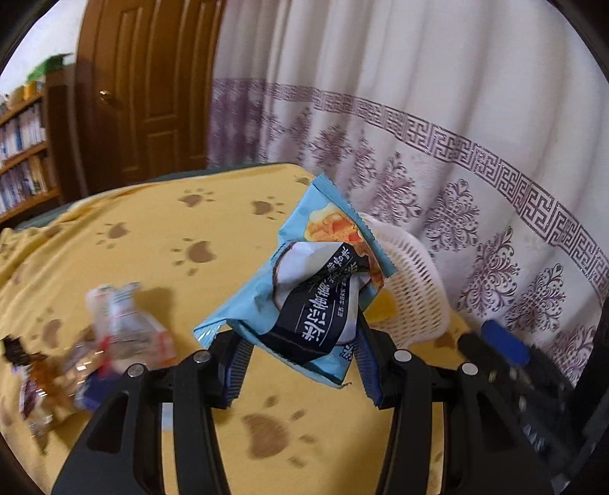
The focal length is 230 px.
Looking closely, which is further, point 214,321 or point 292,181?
point 292,181

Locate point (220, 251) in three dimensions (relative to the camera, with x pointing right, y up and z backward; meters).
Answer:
(-0.112, -0.001, -0.307)

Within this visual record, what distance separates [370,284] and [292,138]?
2.161ft

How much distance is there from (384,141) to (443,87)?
7.10 inches

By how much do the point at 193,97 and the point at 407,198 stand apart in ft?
3.91

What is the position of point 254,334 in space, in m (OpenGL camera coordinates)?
(-0.017, -0.030, -0.080)

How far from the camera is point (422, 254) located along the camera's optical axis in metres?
0.27

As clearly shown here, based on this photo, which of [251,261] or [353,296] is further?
[251,261]

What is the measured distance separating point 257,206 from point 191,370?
35.3 centimetres

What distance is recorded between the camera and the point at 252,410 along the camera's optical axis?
171 millimetres

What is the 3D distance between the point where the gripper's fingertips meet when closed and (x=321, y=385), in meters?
0.12

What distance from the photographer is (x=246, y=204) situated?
39.6cm

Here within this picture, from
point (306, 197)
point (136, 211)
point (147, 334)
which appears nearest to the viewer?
point (306, 197)

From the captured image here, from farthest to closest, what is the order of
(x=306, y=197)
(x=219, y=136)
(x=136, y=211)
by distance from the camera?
(x=219, y=136) > (x=136, y=211) > (x=306, y=197)

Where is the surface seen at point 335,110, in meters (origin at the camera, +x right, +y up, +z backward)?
(0.078, 0.326, -0.473)

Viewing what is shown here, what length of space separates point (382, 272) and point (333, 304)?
0.207 ft

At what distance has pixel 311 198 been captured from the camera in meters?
0.12

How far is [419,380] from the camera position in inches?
2.42

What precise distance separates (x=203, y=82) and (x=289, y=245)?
4.251ft

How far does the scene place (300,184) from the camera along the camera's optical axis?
0.48 metres

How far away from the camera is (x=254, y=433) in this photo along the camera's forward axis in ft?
0.51

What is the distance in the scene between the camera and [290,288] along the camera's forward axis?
9.0 cm

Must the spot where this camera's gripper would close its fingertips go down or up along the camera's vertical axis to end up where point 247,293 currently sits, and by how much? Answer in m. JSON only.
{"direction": "up", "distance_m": 0.019}

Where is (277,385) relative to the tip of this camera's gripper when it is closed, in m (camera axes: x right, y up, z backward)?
(-0.023, -0.092, -0.064)

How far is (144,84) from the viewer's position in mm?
745

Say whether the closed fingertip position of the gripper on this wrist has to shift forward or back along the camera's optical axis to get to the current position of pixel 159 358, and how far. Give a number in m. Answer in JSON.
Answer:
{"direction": "forward", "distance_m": 0.034}

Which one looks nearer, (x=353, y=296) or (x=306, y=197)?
(x=353, y=296)
